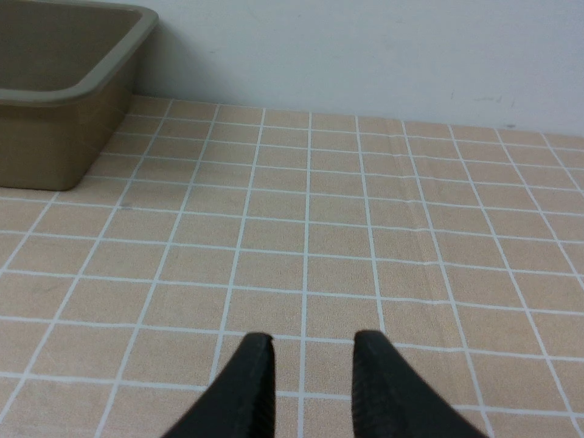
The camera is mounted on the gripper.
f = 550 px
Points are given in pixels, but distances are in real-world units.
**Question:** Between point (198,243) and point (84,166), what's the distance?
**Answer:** About 12 cm.

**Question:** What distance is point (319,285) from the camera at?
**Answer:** About 36 cm.

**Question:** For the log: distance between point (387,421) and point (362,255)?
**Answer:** About 30 cm.

